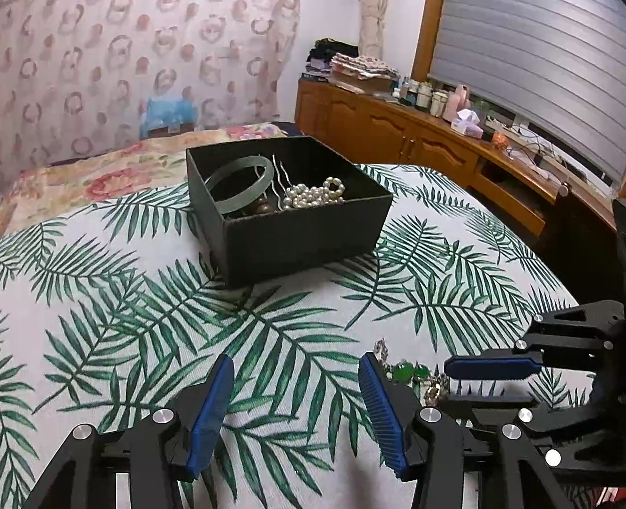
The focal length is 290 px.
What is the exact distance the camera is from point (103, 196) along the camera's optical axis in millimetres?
769

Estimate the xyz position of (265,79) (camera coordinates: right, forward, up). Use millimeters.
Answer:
(-324, 1809, 1283)

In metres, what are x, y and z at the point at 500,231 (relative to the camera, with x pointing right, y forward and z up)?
(0.257, 0.337, 0.038)

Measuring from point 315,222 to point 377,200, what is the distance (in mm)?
50

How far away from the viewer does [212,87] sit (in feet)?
5.485

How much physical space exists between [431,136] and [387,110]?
318mm

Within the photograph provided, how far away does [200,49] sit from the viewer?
1.464 m

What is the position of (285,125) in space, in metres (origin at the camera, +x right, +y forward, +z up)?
(-0.135, 1.425, 0.690)

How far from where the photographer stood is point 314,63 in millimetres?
1826

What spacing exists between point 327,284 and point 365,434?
0.108m

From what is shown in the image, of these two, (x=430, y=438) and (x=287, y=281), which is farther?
(x=287, y=281)

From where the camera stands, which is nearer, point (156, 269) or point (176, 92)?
point (156, 269)

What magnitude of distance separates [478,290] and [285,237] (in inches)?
7.20

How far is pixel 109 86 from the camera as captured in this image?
1260 millimetres

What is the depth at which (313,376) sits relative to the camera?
15.1 centimetres

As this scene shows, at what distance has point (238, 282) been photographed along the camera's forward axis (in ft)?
0.605

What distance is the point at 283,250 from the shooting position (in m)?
0.187

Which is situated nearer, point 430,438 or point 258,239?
point 430,438

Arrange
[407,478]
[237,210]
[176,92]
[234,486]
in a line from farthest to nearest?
1. [176,92]
2. [237,210]
3. [234,486]
4. [407,478]

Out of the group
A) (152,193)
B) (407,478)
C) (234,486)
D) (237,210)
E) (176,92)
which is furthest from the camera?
(176,92)

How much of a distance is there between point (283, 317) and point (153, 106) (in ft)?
6.536

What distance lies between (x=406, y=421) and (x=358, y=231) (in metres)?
0.155

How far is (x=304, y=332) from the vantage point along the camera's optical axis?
0.172m
